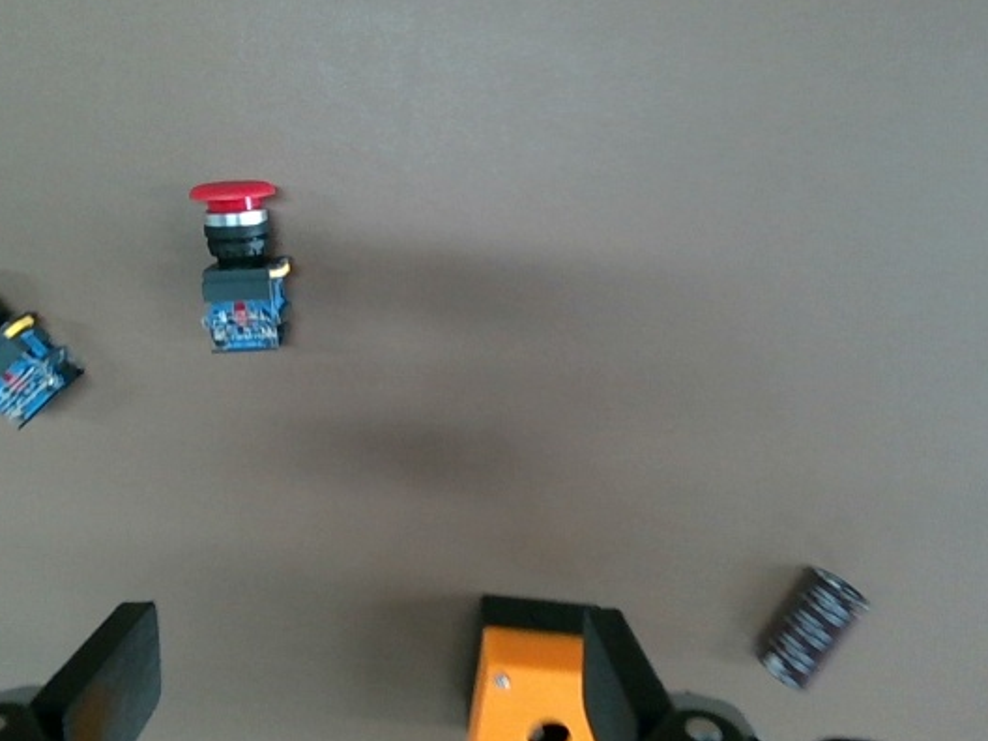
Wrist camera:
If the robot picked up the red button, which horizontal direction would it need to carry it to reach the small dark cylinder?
right
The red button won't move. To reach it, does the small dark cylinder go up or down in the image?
up
